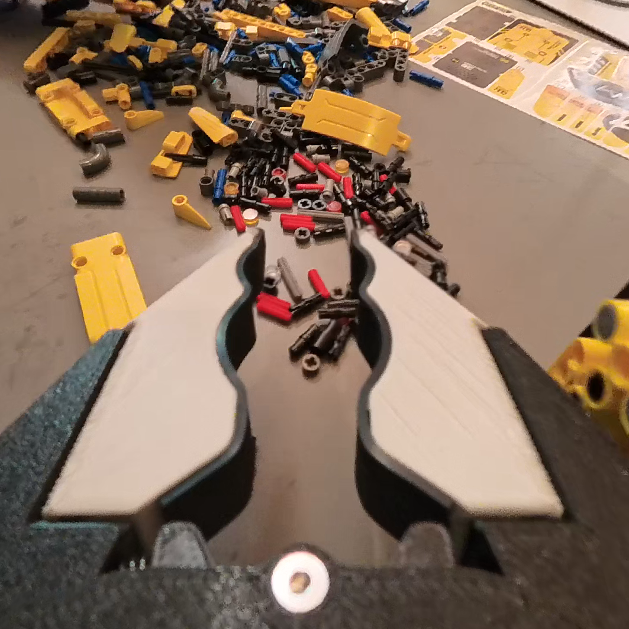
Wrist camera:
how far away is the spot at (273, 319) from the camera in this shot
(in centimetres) Depth: 20.6 cm.
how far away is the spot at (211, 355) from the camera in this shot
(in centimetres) Depth: 8.9 cm.
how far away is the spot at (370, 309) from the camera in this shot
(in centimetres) Depth: 10.3 cm.
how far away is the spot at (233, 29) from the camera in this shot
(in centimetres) Depth: 33.1 cm.
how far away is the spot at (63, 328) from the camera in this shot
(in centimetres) Depth: 20.0 cm.
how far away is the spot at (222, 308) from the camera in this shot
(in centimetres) Depth: 10.1 cm.
